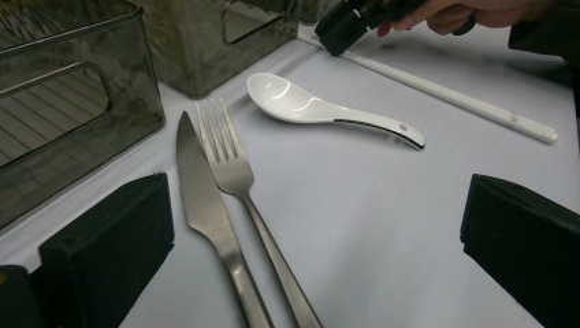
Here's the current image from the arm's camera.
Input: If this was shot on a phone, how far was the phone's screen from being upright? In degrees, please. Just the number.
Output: 48
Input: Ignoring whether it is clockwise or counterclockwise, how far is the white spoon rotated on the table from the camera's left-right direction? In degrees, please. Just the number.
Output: 9
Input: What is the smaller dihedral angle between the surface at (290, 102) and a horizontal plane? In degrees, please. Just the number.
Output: 29
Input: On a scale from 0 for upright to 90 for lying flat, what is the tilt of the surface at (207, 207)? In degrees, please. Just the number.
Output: 84
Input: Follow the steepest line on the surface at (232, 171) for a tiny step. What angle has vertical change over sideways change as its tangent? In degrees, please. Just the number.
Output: 2
